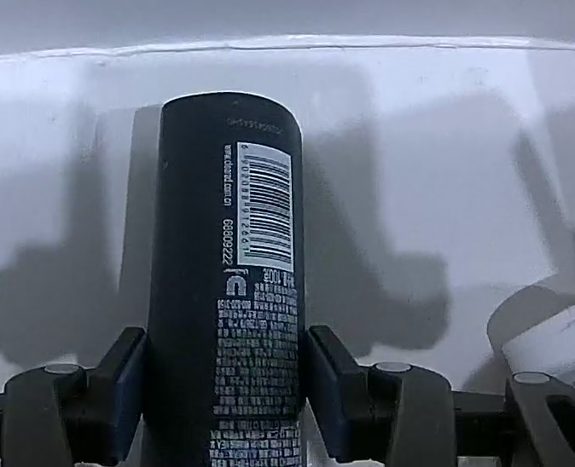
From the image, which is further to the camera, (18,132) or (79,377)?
(18,132)

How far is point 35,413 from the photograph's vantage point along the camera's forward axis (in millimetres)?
85

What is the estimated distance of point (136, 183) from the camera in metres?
0.180

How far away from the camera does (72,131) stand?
0.591ft

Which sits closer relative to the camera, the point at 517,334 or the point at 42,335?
the point at 42,335

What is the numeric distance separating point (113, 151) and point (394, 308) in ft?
0.309

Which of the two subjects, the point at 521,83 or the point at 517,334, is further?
the point at 521,83

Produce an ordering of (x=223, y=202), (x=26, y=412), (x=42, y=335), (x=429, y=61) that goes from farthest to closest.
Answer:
(x=429, y=61), (x=42, y=335), (x=223, y=202), (x=26, y=412)

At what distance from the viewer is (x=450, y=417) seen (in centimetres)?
8.8

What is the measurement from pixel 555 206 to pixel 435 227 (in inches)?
1.89

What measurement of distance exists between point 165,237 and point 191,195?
1.1cm

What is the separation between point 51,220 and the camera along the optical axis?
17.3cm

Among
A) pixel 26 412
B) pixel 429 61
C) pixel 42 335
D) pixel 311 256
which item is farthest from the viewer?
pixel 429 61

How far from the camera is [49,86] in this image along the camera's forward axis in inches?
7.16

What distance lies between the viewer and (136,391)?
0.123 meters

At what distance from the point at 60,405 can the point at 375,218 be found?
0.402 feet

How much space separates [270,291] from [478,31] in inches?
5.18

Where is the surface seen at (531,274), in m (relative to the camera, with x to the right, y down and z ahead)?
(0.079, 0.014, 0.197)

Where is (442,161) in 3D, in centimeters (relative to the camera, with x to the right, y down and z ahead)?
(5.0, -2.3, 20.2)

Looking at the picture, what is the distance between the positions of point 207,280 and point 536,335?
3.89 inches

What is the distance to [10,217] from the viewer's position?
0.171 meters

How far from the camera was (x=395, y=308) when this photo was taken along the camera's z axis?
0.608 ft

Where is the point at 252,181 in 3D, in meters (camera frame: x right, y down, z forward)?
(-0.008, -0.012, 0.143)
